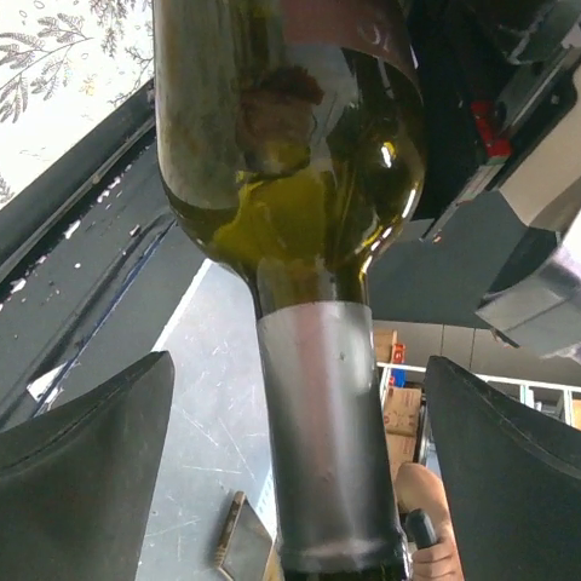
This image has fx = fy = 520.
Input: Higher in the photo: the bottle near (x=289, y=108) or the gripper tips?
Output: the bottle near (x=289, y=108)
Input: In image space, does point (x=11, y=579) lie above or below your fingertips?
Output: below
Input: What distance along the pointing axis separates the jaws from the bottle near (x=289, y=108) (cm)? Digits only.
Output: 3
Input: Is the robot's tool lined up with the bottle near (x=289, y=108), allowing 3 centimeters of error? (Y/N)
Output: N
